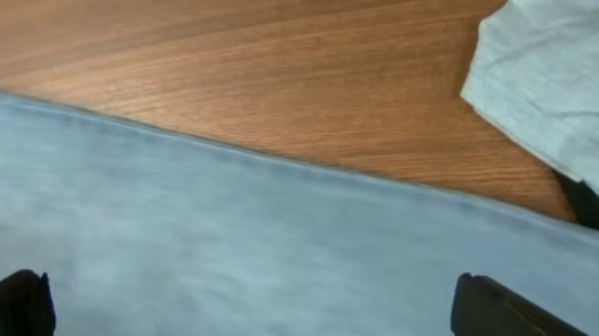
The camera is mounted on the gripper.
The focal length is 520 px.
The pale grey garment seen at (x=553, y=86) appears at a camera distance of 28.4 cm.
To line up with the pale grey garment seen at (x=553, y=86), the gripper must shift right.
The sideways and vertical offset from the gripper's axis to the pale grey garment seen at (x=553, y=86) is 16.6 cm right and 3.5 cm down.
